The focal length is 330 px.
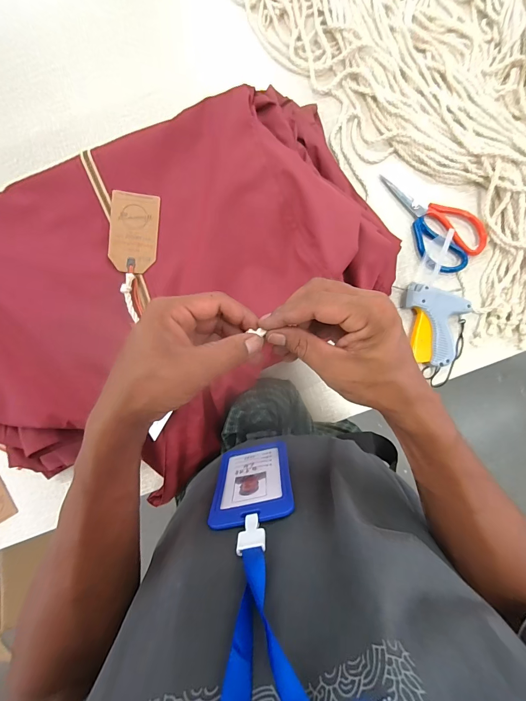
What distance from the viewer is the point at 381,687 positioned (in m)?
0.134

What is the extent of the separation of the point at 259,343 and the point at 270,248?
19.1cm

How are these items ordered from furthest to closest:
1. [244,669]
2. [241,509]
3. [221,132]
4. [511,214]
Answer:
[511,214] > [221,132] > [241,509] > [244,669]

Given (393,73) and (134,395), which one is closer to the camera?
(134,395)

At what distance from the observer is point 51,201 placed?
414mm

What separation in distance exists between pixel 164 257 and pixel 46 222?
0.151 m

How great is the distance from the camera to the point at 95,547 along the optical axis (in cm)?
23.7

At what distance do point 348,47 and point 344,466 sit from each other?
24.77 inches

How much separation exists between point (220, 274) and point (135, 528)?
0.923ft

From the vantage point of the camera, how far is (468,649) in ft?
0.507

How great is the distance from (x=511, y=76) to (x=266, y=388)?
621 millimetres

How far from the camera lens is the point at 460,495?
0.252m

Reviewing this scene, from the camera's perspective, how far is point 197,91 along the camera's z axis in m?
0.567

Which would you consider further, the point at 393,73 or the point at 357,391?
the point at 393,73

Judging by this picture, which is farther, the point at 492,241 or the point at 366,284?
the point at 492,241

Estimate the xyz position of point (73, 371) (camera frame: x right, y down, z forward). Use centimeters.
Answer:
(-22.3, 2.4, 38.5)

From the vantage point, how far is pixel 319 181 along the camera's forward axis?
0.388 m

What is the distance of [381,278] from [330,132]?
26.7 cm

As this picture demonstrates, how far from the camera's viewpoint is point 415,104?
0.516 metres

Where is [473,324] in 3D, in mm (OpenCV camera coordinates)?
(325, -40, 504)

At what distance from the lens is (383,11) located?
0.515 m

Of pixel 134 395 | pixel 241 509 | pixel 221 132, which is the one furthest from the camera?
pixel 221 132

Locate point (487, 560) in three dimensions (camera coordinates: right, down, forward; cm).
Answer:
(17.4, 16.3, 25.4)
